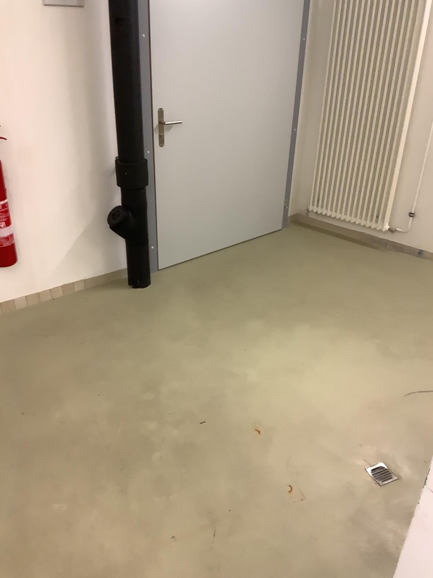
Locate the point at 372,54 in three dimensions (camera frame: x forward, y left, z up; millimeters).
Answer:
(3439, -1119, 1632)

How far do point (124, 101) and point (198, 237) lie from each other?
3.82 ft

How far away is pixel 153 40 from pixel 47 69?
642 mm

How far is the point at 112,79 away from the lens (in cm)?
273

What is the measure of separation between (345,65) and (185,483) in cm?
316

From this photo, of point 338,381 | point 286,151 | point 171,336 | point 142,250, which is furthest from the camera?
point 286,151

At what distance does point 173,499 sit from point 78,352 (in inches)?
41.7

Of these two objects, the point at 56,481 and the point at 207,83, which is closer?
the point at 56,481

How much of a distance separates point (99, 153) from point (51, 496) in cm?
194

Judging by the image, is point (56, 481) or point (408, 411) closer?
point (56, 481)

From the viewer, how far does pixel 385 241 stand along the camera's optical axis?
3.88 m

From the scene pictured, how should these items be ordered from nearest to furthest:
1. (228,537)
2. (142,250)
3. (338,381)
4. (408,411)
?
(228,537), (408,411), (338,381), (142,250)

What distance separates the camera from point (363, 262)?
3672mm

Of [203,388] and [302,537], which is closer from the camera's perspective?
[302,537]

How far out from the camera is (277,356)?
257 centimetres

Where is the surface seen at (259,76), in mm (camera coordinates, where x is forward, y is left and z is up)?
(3447, -314, 1474)

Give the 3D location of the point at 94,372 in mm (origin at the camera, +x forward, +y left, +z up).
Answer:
(2404, 604, -449)

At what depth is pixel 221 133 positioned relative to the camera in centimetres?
341

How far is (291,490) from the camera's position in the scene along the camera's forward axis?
5.94 ft

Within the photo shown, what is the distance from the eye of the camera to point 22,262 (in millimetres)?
2830

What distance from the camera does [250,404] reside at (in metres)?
2.24

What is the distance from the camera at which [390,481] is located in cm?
187

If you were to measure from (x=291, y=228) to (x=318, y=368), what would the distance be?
2.07m
